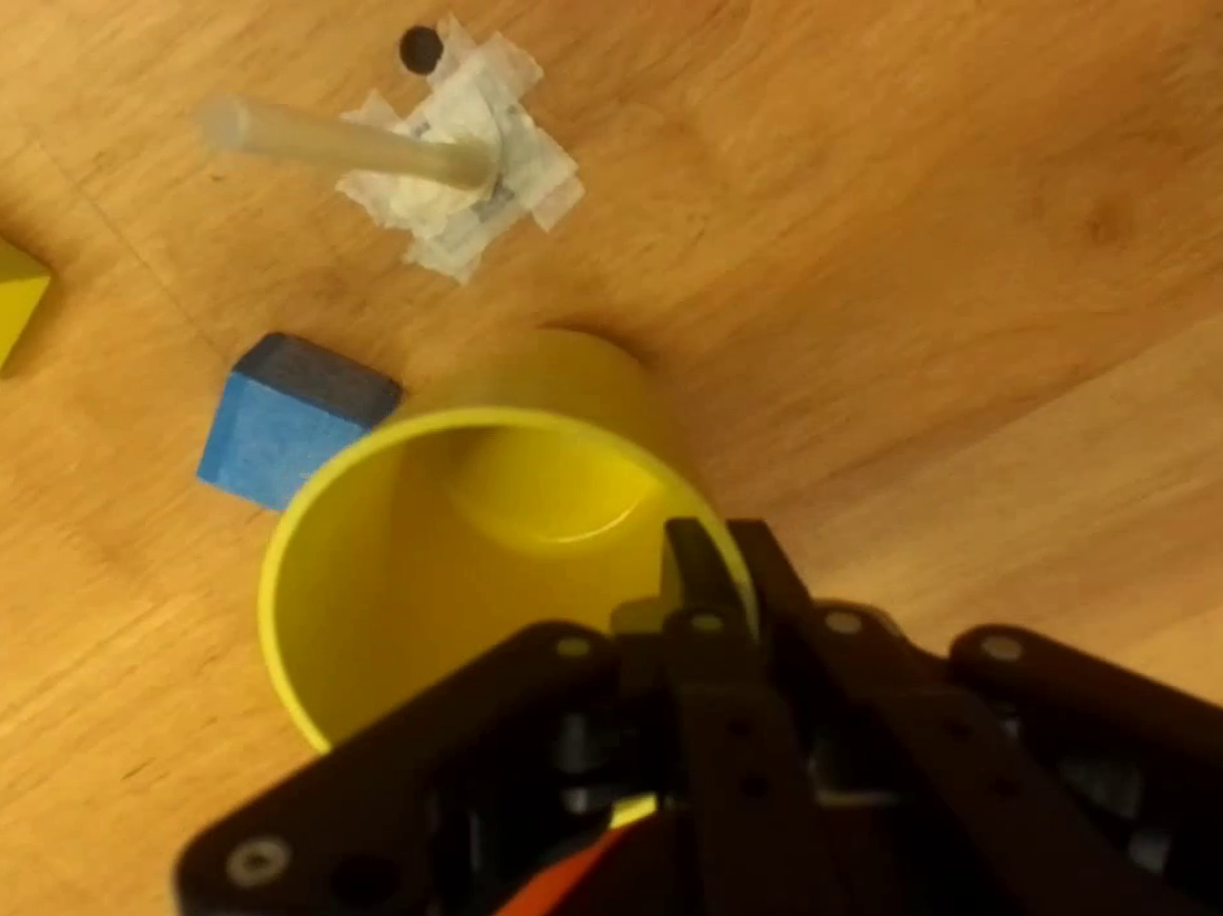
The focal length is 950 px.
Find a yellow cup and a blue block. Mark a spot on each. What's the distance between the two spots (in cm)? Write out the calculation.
Yellow cup: pixel (471, 530), depth ≈ 21.8 cm
Blue block: pixel (304, 400), depth ≈ 20.3 cm
Difference in the image plane ≈ 4.5 cm
Depth difference = 21.8 − 20.3 = 1.5 cm
Total distance = √(difference in the image plane² + depth difference²) = √(4.5² + 1.5²) = 4.7 cm
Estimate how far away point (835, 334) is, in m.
0.22
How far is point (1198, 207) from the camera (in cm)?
20.6
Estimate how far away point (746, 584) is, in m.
0.14
